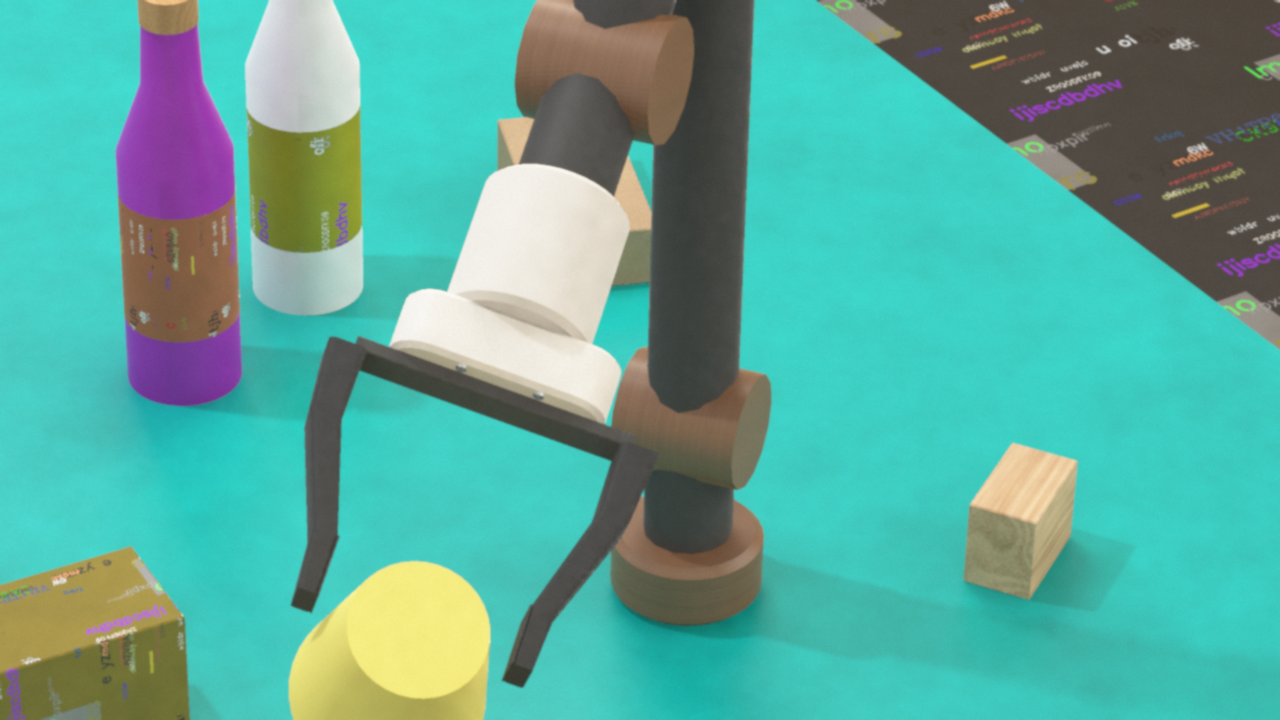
1. Give me the depth of the spot at pixel (74, 431).
[A] 3.95 m [B] 0.70 m [C] 2.22 m [D] 1.24 m
[C] 2.22 m
2. Would you say the spot at pixel (434, 439) is behind the cup @ (397, 651), depth-wise, from the camera's view?
[A] No [B] Yes
[B] Yes
3. Can you see whether the spot at pixel (689, 571) or the spot at pixel (301, 591) is farther from the camera?
[A] the spot at pixel (301, 591) [B] the spot at pixel (689, 571)
[B] the spot at pixel (689, 571)
4. Let me know the depth of the block @ (1020, 521).
[A] 3.21 m [B] 2.09 m
[B] 2.09 m
